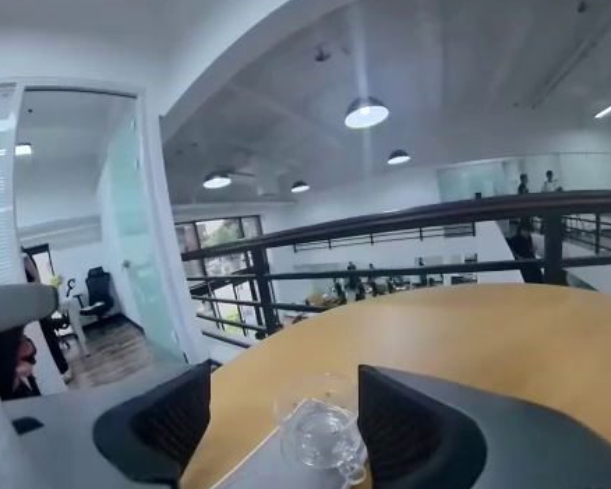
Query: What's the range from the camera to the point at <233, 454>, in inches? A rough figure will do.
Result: About 6 in.
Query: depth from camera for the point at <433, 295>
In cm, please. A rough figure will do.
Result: Roughly 52 cm from the viewpoint.
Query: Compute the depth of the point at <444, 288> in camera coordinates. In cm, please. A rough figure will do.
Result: About 54 cm.
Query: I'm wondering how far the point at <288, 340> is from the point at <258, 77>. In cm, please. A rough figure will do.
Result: Best guess: 359 cm.
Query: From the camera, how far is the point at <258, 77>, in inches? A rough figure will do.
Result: Maybe 107 in.
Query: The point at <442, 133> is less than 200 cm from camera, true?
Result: no
